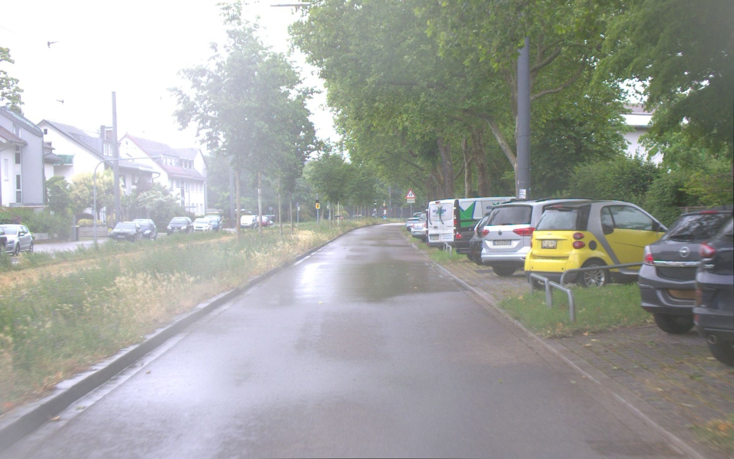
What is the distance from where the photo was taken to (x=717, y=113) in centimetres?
2647

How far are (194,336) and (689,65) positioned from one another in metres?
14.6

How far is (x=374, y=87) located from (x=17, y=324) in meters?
36.4

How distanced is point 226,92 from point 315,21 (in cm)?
1599

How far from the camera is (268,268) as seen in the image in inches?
1151

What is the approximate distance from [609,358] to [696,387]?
7.90 feet

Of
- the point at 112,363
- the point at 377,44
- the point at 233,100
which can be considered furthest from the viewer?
the point at 377,44

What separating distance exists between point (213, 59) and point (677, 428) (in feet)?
87.2

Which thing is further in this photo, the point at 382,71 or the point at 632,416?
the point at 382,71

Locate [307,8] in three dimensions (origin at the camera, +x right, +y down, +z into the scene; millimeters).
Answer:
(-2102, -7976, 48706)

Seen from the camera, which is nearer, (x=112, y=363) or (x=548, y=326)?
(x=112, y=363)

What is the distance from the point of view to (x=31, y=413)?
8.98m

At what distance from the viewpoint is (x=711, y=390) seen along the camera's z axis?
10.3 metres

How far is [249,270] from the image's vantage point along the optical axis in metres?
27.1

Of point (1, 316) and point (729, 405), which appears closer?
point (729, 405)

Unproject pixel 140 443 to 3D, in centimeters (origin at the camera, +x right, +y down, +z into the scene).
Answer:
(-146, 141, 851)

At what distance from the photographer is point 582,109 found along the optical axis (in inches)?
2312

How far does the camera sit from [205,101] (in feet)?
109

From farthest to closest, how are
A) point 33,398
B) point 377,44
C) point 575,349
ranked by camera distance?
1. point 377,44
2. point 575,349
3. point 33,398

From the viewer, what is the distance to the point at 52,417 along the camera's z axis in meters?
9.26

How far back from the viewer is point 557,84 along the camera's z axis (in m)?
56.2

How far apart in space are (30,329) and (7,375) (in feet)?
4.09

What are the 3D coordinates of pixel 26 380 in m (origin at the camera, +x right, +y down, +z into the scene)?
(-2.62, 1.20, 10.14)
